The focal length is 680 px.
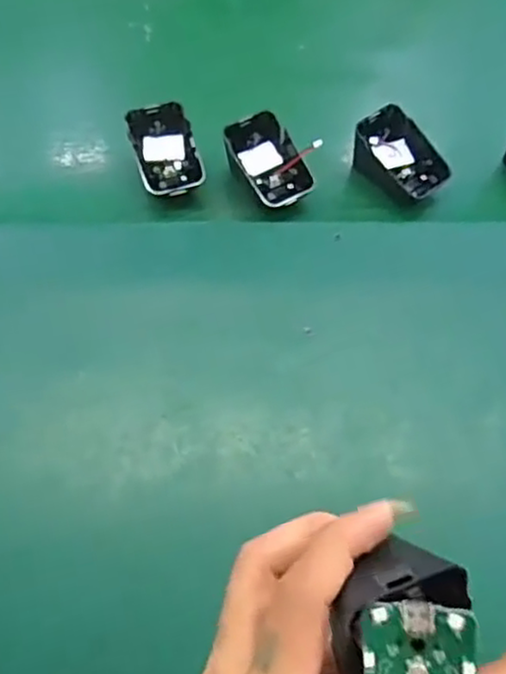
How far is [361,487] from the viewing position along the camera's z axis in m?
0.380

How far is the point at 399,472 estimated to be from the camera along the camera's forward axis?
38.7cm

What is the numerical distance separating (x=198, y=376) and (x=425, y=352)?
13.7 centimetres

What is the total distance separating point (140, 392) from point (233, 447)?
6.3 cm

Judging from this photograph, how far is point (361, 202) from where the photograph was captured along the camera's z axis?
0.492 m

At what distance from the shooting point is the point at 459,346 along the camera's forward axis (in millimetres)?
419

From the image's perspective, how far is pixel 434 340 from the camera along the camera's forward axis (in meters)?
0.420

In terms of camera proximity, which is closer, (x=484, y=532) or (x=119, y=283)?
(x=484, y=532)

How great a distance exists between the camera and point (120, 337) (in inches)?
16.57

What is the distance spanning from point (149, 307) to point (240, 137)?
0.138 metres

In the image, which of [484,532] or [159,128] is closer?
[484,532]

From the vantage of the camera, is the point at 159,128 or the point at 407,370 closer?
the point at 407,370

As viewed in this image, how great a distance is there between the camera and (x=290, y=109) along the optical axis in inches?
30.44

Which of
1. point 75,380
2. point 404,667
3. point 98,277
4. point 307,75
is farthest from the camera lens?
point 307,75

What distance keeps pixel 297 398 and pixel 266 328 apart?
5.0cm

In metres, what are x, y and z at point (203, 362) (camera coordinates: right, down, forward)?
(-0.030, 0.015, 0.412)

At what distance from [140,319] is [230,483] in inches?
4.72

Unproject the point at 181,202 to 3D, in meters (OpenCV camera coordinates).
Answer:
(-0.052, -0.098, 0.492)

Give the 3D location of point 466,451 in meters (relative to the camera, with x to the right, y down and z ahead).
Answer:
(0.121, 0.064, 0.394)

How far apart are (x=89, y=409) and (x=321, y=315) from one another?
5.98 inches

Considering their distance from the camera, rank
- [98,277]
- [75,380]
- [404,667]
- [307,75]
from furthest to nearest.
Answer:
1. [307,75]
2. [98,277]
3. [75,380]
4. [404,667]

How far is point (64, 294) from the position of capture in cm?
43.7

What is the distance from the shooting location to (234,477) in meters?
0.377
